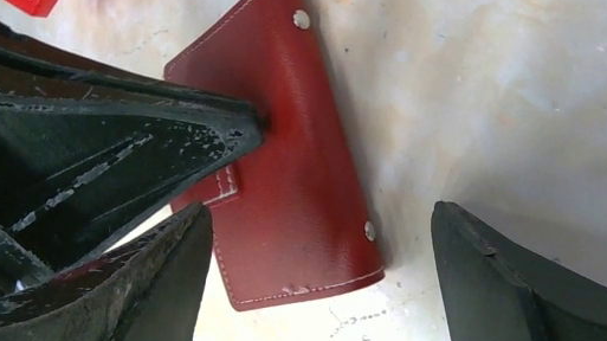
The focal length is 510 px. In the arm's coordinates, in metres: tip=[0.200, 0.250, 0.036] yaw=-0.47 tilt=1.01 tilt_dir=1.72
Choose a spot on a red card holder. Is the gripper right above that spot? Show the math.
Red card holder: pixel (295, 246)
Spot straight below the gripper: (380, 196)
Gap right in the picture ≈ -0.025 m
Gap up in the picture ≈ -0.018 m
Picture right, in the arm's axes = (cos(yaw), sin(yaw)) = (cos(-0.47), sin(-0.47)) = (0.892, -0.453)
Picture up, in the arm's axes = (-sin(yaw), cos(yaw)) = (0.453, 0.892)
Move = gap right * picture right + gap up * picture up = -0.025 * (0.892, -0.453) + (-0.018) * (0.453, 0.892) = (-0.030, -0.005) m
Goal = tip + move = (0.200, 0.250) + (-0.030, -0.005) = (0.170, 0.245) m
Distance to move = sqrt((-0.030)^2 + (-0.005)^2) = 0.030 m
Lined up (within 0.02 m)? 0.030 >= 0.02, so no
